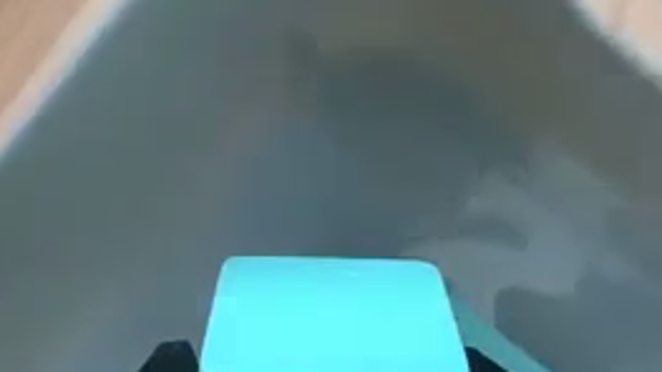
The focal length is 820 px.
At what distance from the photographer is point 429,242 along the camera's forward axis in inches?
6.83

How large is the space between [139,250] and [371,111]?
5.7cm

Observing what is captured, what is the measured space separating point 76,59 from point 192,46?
0.090ft

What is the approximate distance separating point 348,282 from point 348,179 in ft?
0.233

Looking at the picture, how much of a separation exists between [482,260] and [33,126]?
104 millimetres

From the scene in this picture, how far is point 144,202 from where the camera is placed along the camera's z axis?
0.151 meters

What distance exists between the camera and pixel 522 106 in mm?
160

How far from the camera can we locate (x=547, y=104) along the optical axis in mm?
154

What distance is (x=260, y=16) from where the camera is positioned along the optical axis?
0.449 ft

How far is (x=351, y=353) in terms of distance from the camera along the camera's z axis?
0.294 feet

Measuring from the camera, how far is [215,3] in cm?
11.8

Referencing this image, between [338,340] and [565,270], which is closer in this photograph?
[338,340]

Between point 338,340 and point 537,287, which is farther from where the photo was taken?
point 537,287

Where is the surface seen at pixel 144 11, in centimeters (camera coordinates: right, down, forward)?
(-2.3, -2.2, 10.2)

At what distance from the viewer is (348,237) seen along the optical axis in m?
0.173

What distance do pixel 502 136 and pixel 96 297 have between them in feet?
0.294

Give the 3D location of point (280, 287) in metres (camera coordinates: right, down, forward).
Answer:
(-0.007, 0.013, 0.103)

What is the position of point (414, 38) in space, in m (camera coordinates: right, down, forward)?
(0.016, -0.029, 0.166)

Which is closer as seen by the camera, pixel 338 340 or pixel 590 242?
pixel 338 340

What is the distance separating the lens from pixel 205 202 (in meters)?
0.172

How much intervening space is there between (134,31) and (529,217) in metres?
0.099
